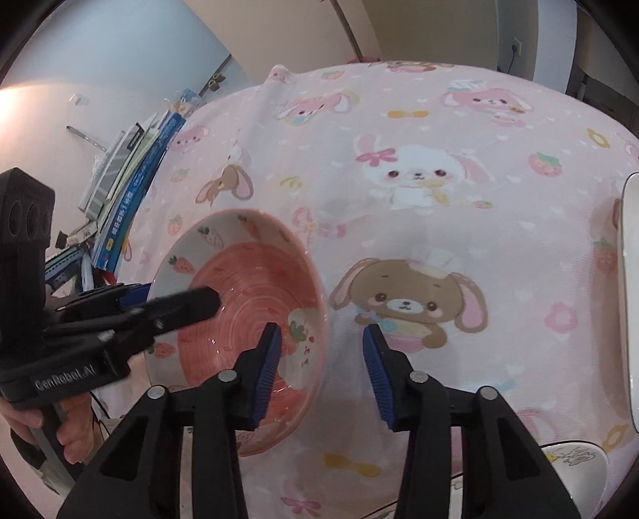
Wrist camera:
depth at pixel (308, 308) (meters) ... 0.137
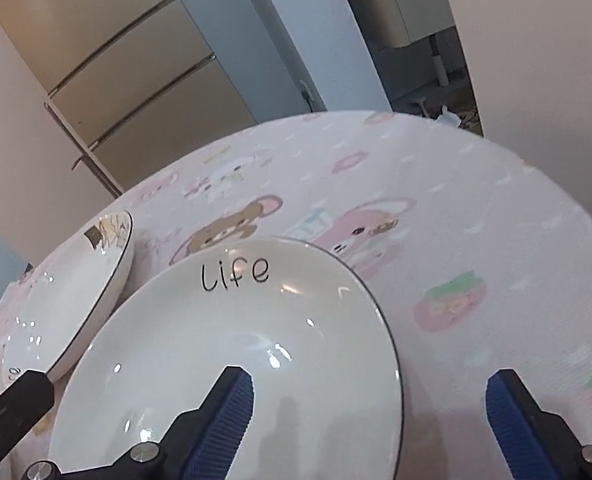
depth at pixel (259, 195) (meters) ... 0.333
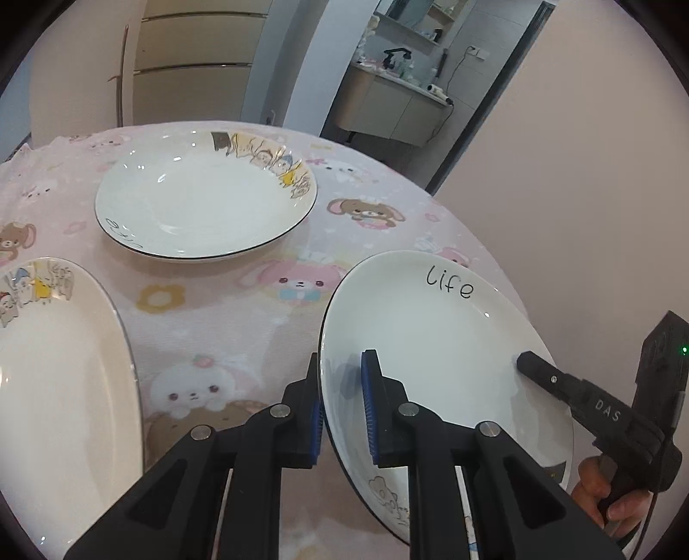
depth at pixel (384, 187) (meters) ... 0.338
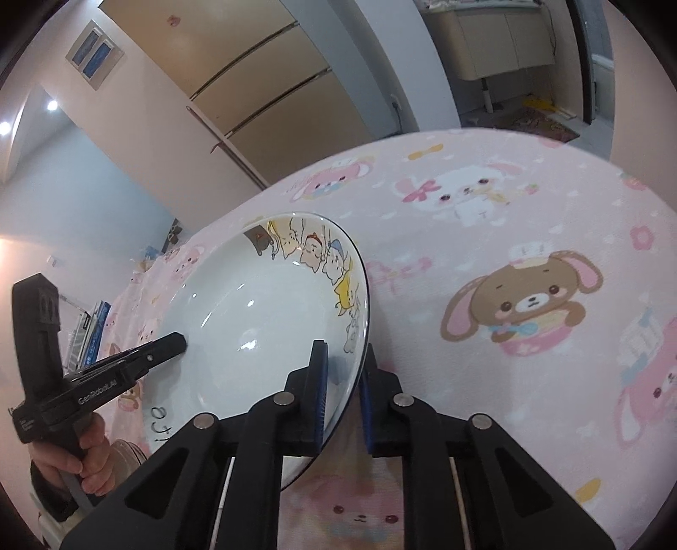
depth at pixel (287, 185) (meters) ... 0.300
